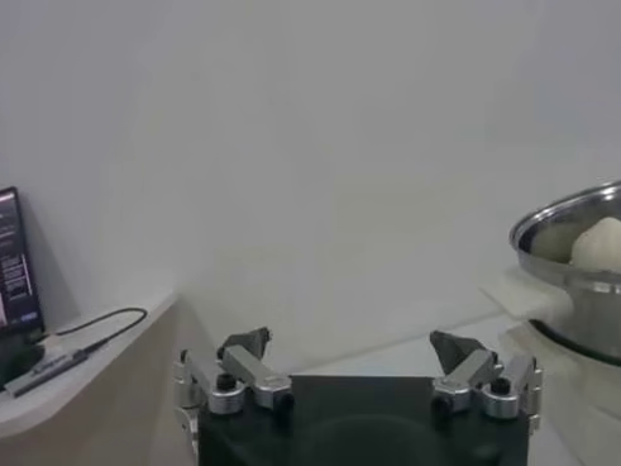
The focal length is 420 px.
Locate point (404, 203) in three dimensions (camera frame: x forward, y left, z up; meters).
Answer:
(0.681, -0.155, 0.049)

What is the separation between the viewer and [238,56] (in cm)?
67.1

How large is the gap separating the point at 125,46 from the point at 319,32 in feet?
1.030

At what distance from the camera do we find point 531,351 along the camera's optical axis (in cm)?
36.4

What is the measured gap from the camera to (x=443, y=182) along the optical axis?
26.30 inches

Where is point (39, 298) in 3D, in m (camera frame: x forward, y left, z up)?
(0.770, 0.484, -0.117)

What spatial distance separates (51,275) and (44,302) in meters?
0.053

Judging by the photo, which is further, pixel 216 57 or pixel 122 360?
pixel 122 360

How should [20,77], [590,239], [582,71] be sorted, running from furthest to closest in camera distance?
[20,77], [582,71], [590,239]

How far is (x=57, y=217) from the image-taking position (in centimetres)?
74.4

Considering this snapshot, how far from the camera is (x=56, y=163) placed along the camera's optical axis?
73.0cm

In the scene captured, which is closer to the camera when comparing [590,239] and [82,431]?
[590,239]

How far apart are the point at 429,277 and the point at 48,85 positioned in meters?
0.710

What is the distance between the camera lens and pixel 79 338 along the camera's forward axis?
58.7cm

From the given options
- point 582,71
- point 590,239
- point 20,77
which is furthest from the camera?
point 20,77

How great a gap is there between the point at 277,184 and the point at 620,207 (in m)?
0.480

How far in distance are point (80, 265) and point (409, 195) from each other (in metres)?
0.585

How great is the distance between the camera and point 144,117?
70.2cm

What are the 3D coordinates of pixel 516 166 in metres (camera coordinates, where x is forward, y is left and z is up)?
(0.650, -0.333, 0.107)

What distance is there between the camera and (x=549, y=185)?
648 mm

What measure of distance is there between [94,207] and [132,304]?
180 millimetres

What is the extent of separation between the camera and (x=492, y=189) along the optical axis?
0.661 meters

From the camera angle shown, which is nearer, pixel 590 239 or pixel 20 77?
pixel 590 239
